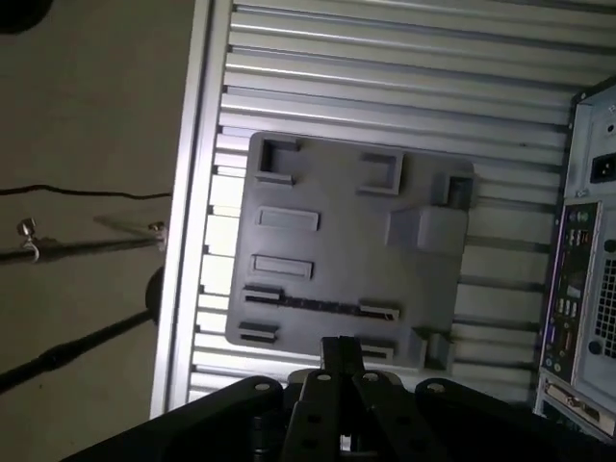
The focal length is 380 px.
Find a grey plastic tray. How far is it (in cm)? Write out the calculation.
Position in the image: (351, 236)
Edges: (238, 236), (460, 265)
Size in the image = √((460 - 238)² + (265 - 236)²) = 224 px
True size ≈ 21.6 cm
Distance = focal length × true size / size in the image = 380 × 21.6 / 224 = 36.6 cm
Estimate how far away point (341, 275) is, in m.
0.366
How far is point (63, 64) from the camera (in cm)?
116.4
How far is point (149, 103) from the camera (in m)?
1.162
